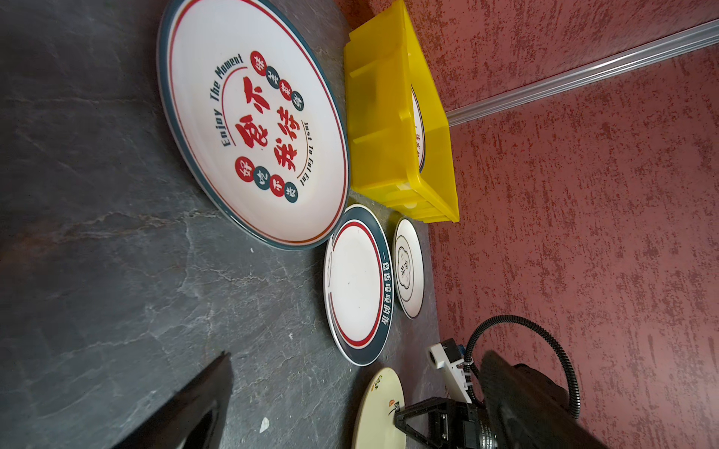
Operator: By how much should the gripper move forward to bring its tips level with the yellow plastic bin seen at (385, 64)?
1) 32.3 centimetres 2) 22.1 centimetres 3) 15.1 centimetres 4) 47.2 centimetres
Robot: 1) 32.3 centimetres
Operator: By how much should the gripper move forward to bring its tips level with the white plate seen at (358, 264)?
1) 89.8 centimetres 2) 21.4 centimetres 3) 43.9 centimetres 4) 10.5 centimetres
Robot: 2) 21.4 centimetres
Operator: In which direction and by how much should the end effector translate sideways to align with the yellow plastic bin?
1) 4.3 centimetres to the left 2) 4.3 centimetres to the right
Robot: 2) 4.3 centimetres to the right
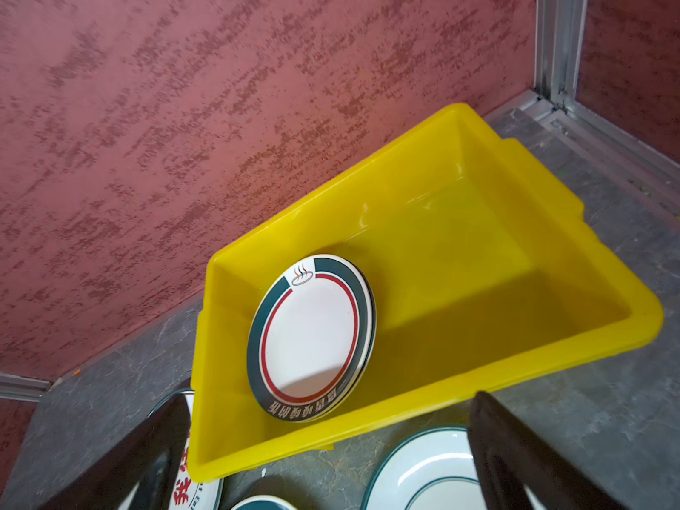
Operator: By how much should the gripper move forward to bring its tips level with the blue-outlined plate seen at (310, 341)?
1) 19.9 centimetres 2) 38.4 centimetres
Robot: 1) 19.9 centimetres
Operator: By how much should the gripper move forward to bring its tips level with the yellow plastic bin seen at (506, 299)?
1) 7.8 centimetres 2) 11.2 centimetres 3) 23.2 centimetres 4) 16.2 centimetres
Robot: 4) 16.2 centimetres
Operator: In which direction and by how much should the end effector translate sideways to align with the yellow plastic bin?
1) 17.8 centimetres to the right 2) 17.8 centimetres to the left
Robot: 1) 17.8 centimetres to the right
